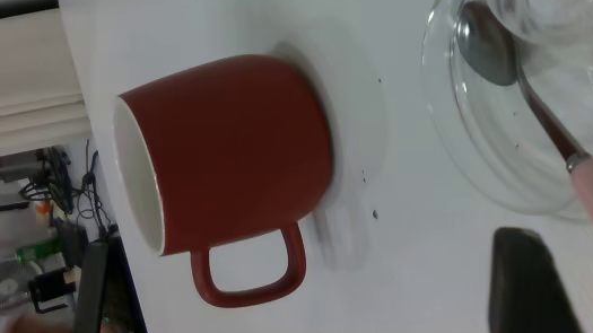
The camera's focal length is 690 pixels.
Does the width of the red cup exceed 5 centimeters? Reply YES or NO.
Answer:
YES
